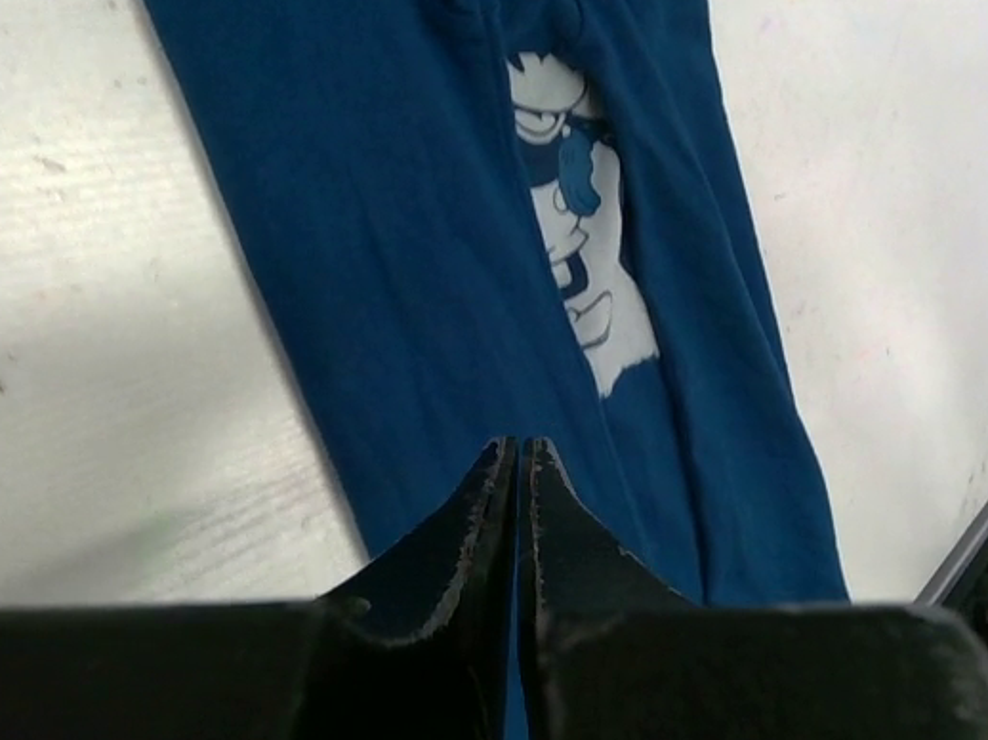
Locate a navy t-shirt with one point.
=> (x=382, y=147)
